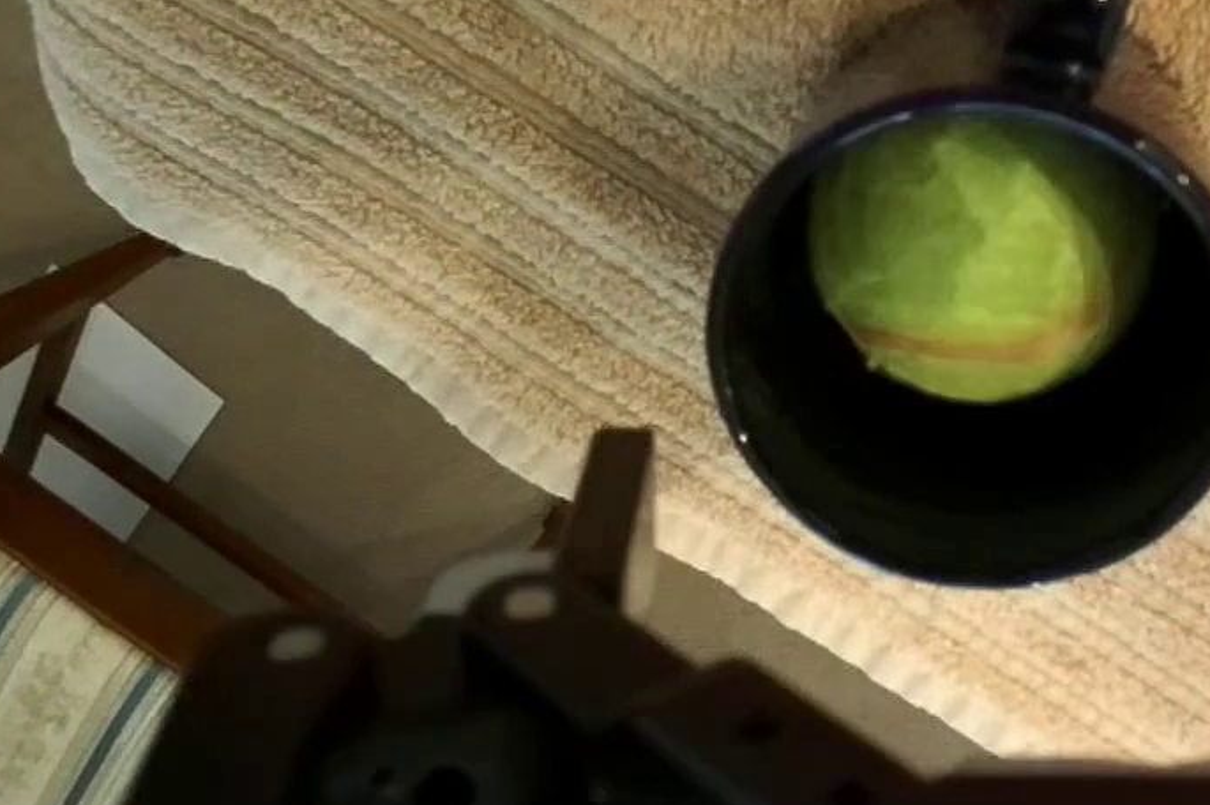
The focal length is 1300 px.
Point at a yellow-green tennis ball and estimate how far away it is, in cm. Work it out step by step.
Pixel: (965, 265)
Edges: (808, 260), (1150, 260)
Apparent size = 1150 - 808 = 342 px
Actual size ≈ 5.5 cm
Distance from the camera = focal length × actual size / apparent size = 1300 × 5.5 / 342 = 20.9 cm
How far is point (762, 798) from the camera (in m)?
0.08
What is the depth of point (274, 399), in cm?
135.7
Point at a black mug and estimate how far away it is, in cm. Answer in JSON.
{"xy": [1007, 505], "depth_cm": 21.6}
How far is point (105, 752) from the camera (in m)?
0.95
